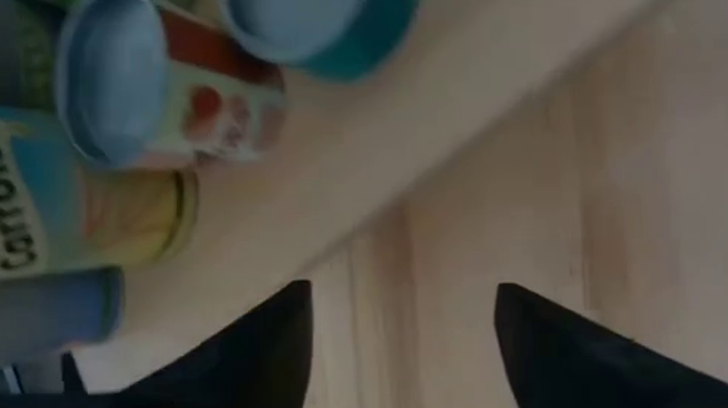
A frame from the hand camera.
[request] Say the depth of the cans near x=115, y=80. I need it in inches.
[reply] about 6.8 inches
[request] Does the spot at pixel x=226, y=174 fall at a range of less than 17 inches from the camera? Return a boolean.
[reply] true
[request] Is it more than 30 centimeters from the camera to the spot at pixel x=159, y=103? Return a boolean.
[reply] false
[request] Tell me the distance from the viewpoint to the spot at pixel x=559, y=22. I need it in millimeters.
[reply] about 148 millimeters
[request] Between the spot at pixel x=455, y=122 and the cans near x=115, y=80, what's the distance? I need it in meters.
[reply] about 0.120 meters
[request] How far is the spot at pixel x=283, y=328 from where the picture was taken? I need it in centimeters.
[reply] about 8.0 centimeters
